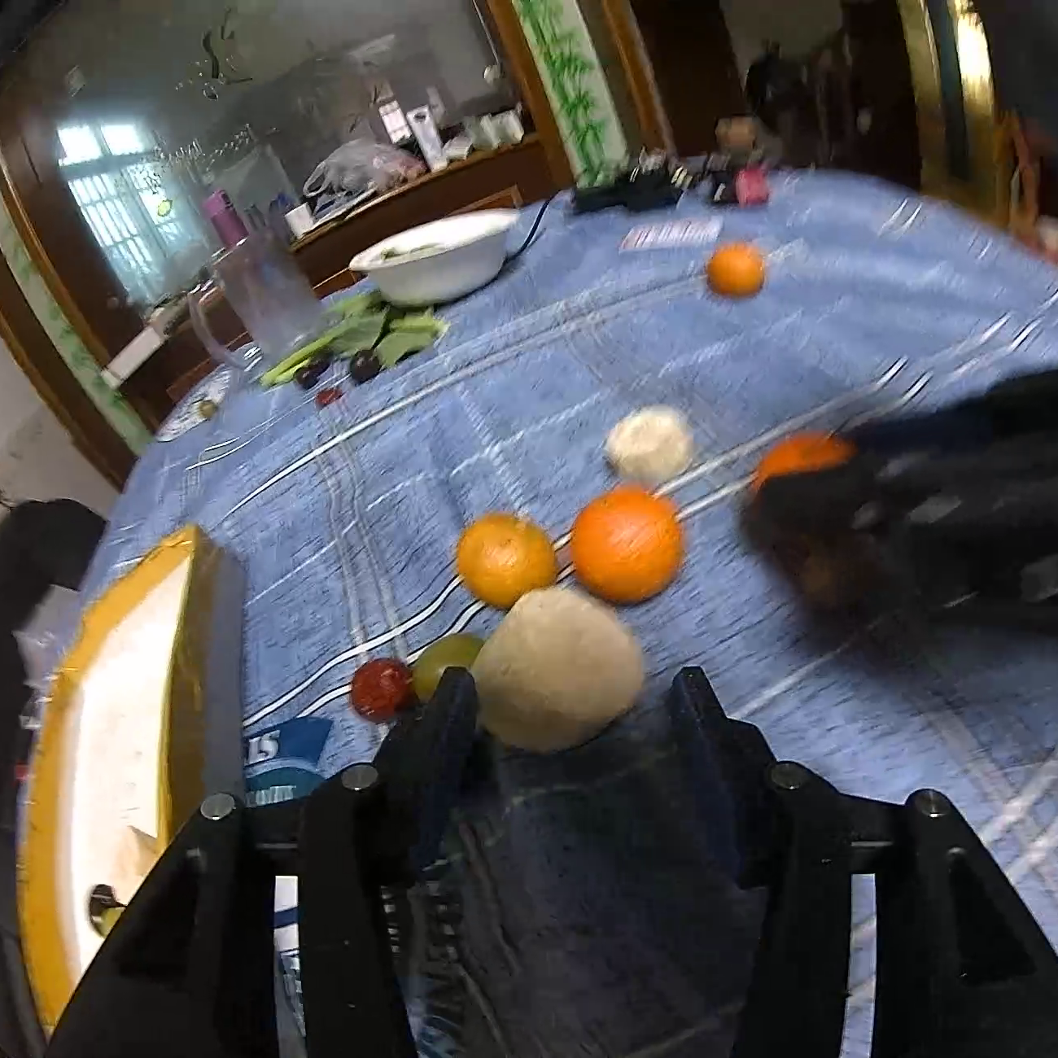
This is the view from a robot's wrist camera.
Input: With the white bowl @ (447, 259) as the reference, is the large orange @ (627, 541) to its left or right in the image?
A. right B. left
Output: A.
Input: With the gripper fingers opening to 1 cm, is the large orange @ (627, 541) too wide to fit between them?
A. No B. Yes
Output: B.
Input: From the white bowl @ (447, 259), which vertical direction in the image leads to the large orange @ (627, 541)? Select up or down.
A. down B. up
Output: A.
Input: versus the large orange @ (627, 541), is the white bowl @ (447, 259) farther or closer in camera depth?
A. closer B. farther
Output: B.
